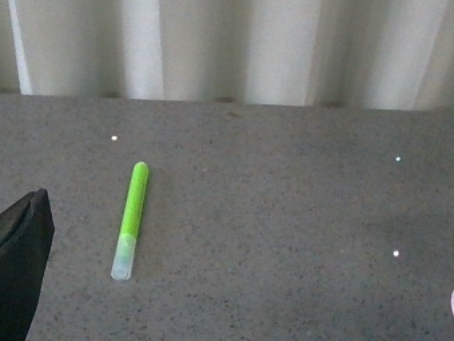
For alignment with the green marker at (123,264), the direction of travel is left.
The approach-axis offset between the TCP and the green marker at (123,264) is 23.1 cm.
